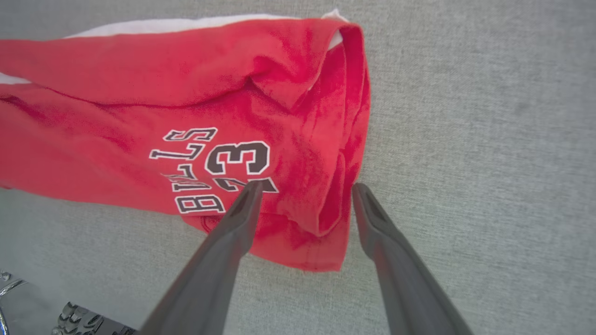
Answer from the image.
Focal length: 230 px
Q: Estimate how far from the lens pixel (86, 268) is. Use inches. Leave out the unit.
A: 7.0
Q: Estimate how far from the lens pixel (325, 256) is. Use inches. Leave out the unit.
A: 4.7
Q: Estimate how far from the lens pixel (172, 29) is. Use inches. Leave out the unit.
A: 5.7
